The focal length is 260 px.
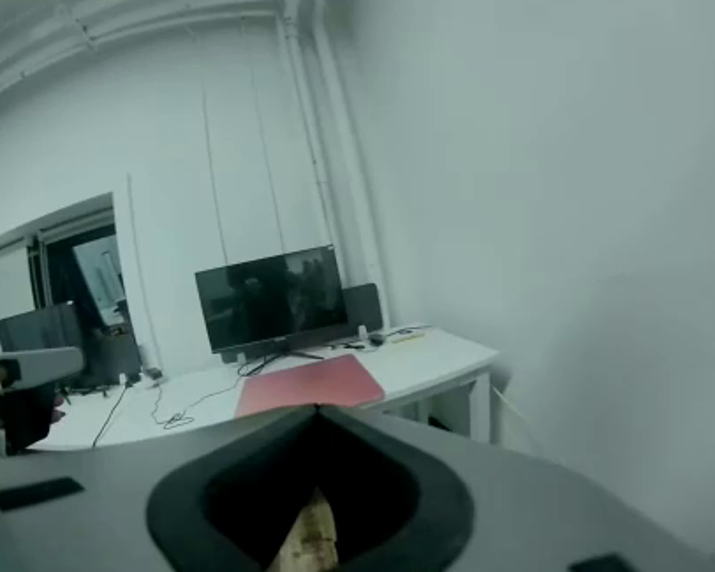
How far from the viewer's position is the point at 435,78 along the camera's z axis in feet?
3.027

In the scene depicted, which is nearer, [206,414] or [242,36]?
[206,414]

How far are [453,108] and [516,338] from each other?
2.919ft

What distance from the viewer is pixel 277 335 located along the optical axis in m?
1.111

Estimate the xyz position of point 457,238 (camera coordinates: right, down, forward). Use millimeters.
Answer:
(419, -197, 1090)

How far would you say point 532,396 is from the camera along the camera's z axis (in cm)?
84.6

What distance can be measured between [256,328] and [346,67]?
5.315 feet

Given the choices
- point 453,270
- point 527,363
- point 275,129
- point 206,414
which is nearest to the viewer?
point 206,414

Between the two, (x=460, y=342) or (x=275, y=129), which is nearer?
(x=460, y=342)

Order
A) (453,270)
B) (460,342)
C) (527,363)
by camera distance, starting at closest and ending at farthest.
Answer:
(527,363)
(460,342)
(453,270)

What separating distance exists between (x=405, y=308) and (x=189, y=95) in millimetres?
1761

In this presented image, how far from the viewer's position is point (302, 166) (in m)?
1.338

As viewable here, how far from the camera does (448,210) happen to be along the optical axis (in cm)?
110.0

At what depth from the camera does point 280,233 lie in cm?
132.2

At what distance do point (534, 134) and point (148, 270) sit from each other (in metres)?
1.708

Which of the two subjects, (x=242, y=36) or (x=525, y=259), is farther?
(x=242, y=36)

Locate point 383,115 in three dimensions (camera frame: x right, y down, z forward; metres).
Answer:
(0.164, -0.962, 1.355)

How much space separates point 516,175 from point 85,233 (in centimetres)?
224.3

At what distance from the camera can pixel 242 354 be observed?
1.169 m

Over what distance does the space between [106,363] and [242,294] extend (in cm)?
85.2

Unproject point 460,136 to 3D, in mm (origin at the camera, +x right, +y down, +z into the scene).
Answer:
(406, -566, 921)

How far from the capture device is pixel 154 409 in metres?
0.757

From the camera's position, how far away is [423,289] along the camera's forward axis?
140.1 centimetres
